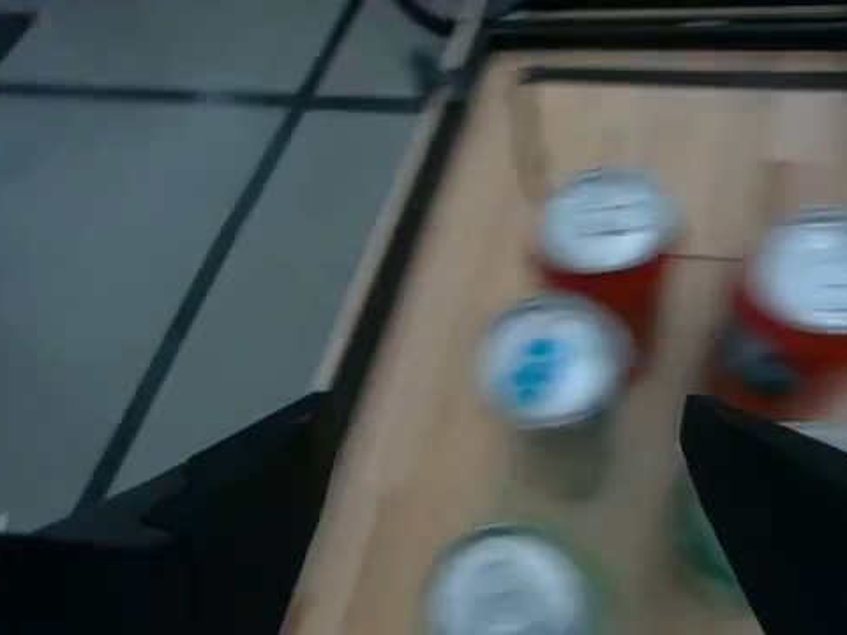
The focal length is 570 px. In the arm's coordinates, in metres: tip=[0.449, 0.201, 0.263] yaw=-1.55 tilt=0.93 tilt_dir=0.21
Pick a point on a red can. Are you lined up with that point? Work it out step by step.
Red can: at (611, 223)
Going straight down, the gripper lands at: (592, 576)
Offset right in the image ~ 0.028 m
Offset up in the image ~ 0.108 m
Image right, in the arm's axes = (cos(yaw), sin(yaw)) = (cos(-1.55), sin(-1.55)) = (0.021, -1.000)
Image up, in the arm's axes = (-sin(yaw), cos(yaw)) = (1.000, 0.021)
Move = offset right * image right + offset up * image up = 0.028 * (0.021, -1.000) + 0.108 * (1.000, 0.021) = (0.109, -0.026) m
New position = tip + move = (0.449, 0.201) + (0.109, -0.026) = (0.558, 0.175) m
Length of the move = sqrt(0.109**2 + (-0.026)**2) = 0.112 m
Lined up (within 0.02 m)? 0.112 >= 0.02, so no
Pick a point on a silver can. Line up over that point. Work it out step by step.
Silver can: at (509, 584)
Going straight down, the gripper lands at: (592, 576)
Offset right in the image ~ -0.019 m
Offset up in the image ~ -0.018 m
Image right, in the arm's axes = (cos(yaw), sin(yaw)) = (cos(-1.55), sin(-1.55)) = (0.021, -1.000)
Image up, in the arm's axes = (-sin(yaw), cos(yaw)) = (1.000, 0.021)
Move = offset right * image right + offset up * image up = -0.019 * (0.021, -1.000) + (-0.018) * (1.000, 0.021) = (-0.018, 0.019) m
New position = tip + move = (0.449, 0.201) + (-0.018, 0.019) = (0.431, 0.220) m
Length of the move = sqrt((-0.018)**2 + 0.019**2) = 0.026 m
Lined up before the move (within 0.02 m)? 0.026 >= 0.02, so no
